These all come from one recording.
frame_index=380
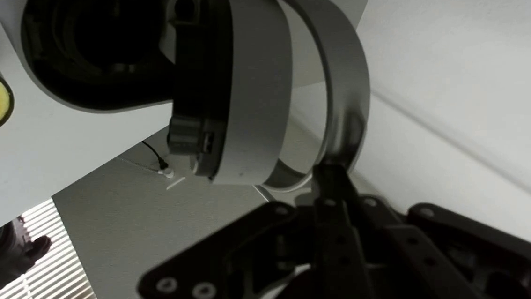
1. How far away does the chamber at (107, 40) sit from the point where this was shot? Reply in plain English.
It's 0.220 m away.
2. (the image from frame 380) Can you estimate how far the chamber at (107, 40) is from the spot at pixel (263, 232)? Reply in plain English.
Looks like 0.179 m.
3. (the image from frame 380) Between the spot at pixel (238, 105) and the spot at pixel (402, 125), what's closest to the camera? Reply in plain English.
The spot at pixel (238, 105) is closest.
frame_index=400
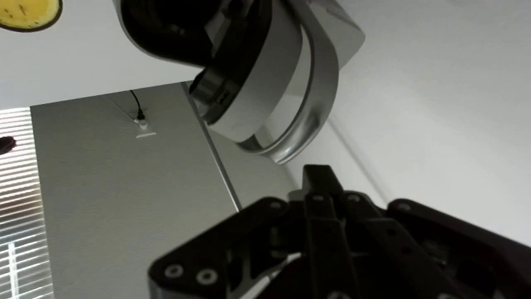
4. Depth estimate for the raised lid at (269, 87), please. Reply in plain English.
That's 0.211 m.
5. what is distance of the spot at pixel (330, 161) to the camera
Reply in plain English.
0.893 m, roughly.
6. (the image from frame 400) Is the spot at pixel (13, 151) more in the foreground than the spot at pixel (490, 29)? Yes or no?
no
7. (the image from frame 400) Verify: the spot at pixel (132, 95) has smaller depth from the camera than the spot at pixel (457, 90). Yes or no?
no
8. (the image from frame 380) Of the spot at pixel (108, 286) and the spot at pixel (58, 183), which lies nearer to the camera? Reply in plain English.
That would be the spot at pixel (58, 183).
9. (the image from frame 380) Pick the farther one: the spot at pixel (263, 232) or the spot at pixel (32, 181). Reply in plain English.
That would be the spot at pixel (32, 181).
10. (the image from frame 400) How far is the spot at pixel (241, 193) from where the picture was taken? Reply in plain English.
1.042 m, roughly.
